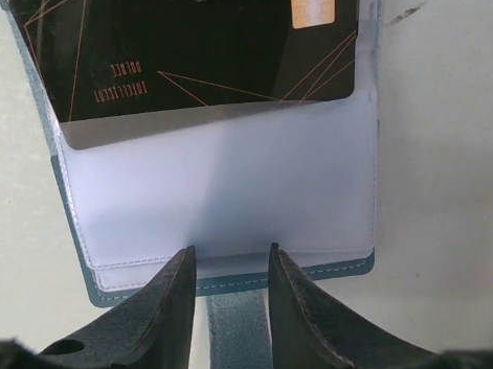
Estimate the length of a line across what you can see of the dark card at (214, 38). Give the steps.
Actual size ≈ 8.5 cm
Opposite edges: (24, 38), (354, 38)
Size in pixels = 354 − 24 = 330 px
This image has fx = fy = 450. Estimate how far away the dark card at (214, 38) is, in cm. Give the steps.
Depth = focal length × actual size ÷ size in pixels = 450 × 8.5 ÷ 330 = 11.6 cm
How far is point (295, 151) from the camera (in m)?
0.14
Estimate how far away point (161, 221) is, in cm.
14.6
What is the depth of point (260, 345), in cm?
15.4
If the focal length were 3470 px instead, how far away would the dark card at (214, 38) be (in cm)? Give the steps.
Depth = focal length × actual size ÷ size in pixels = 3470 × 8.5 ÷ 330 = 89.4 cm
